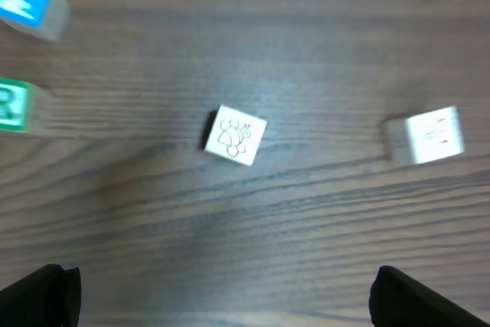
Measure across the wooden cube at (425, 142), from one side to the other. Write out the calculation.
Actual size ≈ 3.1 cm
Edges: (419, 115), (430, 162)
Size in the image = √((430 - 419)² + (162 - 115)²) = 48 px
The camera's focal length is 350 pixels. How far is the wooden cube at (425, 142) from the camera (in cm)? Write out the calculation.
Distance = focal length · actual size / size in the image = 350 · 3.1 / 48 = 22.6 cm
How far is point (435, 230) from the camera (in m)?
0.253
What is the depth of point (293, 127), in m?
0.244
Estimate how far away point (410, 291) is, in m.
0.076
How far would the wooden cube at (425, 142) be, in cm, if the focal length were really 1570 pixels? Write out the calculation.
Distance = focal length · actual size / size in the image = 1570 · 3.1 / 48 = 101.4 cm
